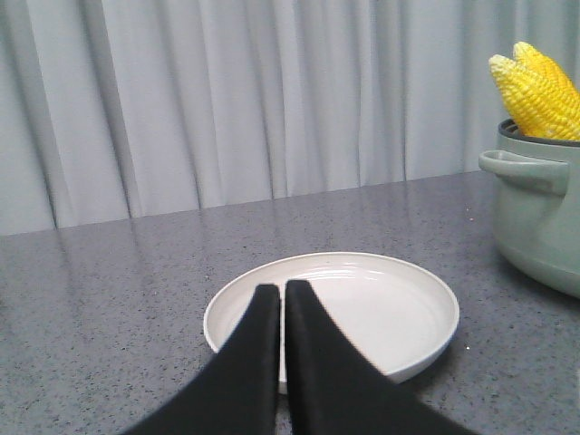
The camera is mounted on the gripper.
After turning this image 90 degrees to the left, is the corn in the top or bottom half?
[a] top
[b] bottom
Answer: [a]
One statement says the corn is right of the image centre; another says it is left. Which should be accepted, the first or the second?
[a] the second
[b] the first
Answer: [b]
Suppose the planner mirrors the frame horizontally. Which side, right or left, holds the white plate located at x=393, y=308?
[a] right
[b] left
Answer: [b]
